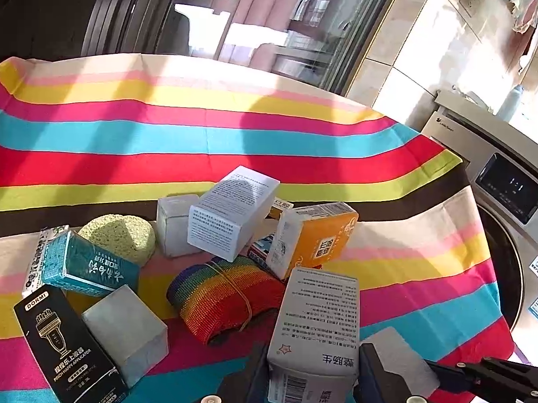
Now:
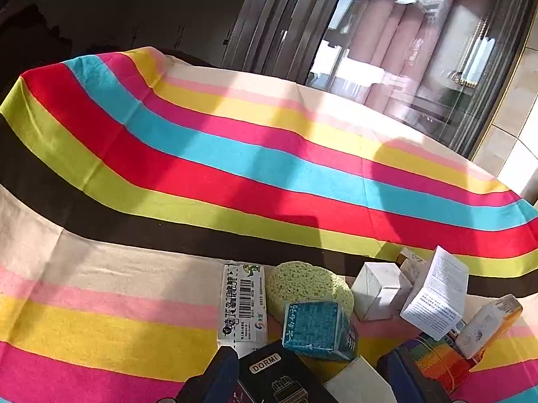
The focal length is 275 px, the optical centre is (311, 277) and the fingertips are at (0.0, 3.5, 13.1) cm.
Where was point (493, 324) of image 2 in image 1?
[292, 231]
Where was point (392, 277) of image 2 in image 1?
[183, 206]
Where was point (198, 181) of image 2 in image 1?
[45, 167]
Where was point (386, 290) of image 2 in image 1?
[174, 219]
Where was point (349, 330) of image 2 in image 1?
[99, 258]
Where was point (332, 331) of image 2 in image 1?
[63, 256]
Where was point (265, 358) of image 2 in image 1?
[37, 297]
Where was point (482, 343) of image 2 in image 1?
[288, 256]
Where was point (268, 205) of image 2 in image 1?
[104, 173]
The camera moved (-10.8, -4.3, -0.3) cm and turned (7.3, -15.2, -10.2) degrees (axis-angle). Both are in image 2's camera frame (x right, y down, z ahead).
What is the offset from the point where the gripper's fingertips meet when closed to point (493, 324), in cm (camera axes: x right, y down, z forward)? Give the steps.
In image 1: (292, 231)
Lens distortion: too large to triangulate
Depth by eye: about 18.7 cm
Right of the camera: about 14.9 cm
Down from the camera: about 3.9 cm
From the fingertips = (right, down, depth) - fingertips = (14.9, 3.9, 18.7) - (0.0, 3.5, 13.1) = (14.9, 0.4, 5.6) cm
Would the fingertips close on that exact spot? no
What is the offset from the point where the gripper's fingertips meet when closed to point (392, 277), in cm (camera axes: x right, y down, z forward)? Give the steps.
In image 1: (183, 206)
Lens distortion: too large to triangulate
Depth by eye: about 23.4 cm
Right of the camera: about 7.1 cm
Down from the camera: about 0.0 cm
From the fingertips = (right, down, depth) - fingertips = (7.1, 0.0, 23.4) - (0.0, 3.5, 13.1) = (7.1, -3.5, 10.3) cm
Would the fingertips close on that exact spot? no
